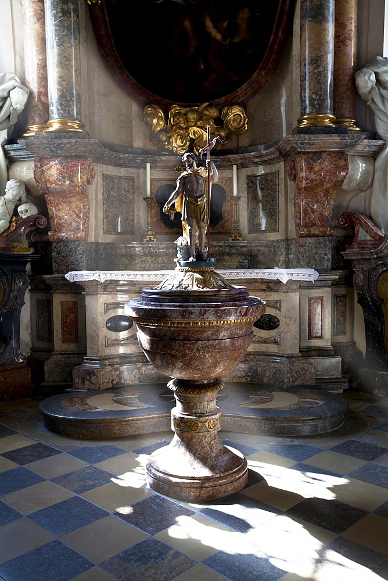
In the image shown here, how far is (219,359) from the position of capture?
294 cm

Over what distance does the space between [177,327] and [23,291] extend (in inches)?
119

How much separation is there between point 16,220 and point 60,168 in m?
0.73

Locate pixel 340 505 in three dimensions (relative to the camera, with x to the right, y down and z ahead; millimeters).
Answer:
(831, 1224, 2840)

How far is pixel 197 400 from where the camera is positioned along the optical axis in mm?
3080

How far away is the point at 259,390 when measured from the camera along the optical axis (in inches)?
188

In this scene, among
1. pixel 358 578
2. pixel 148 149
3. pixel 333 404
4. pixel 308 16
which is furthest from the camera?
pixel 148 149

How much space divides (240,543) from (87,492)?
3.44ft

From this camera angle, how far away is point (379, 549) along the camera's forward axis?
94.2 inches

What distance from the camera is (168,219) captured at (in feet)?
20.2

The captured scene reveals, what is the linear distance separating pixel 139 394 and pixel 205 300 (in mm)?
2094

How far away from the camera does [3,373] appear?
5160 millimetres

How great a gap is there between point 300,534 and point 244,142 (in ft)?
15.6

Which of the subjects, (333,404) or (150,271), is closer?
(333,404)

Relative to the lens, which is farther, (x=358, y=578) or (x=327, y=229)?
(x=327, y=229)

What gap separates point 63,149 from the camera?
513 cm

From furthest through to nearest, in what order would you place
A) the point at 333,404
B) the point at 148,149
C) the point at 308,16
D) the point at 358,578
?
the point at 148,149 → the point at 308,16 → the point at 333,404 → the point at 358,578

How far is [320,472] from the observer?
3307mm

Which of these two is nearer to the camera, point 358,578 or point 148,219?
point 358,578

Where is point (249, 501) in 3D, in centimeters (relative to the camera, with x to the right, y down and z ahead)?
(32, 123, 290)

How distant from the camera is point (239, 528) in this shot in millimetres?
2590

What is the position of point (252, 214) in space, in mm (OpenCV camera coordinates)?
(697, -912, 5965)

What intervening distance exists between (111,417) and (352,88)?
4361mm
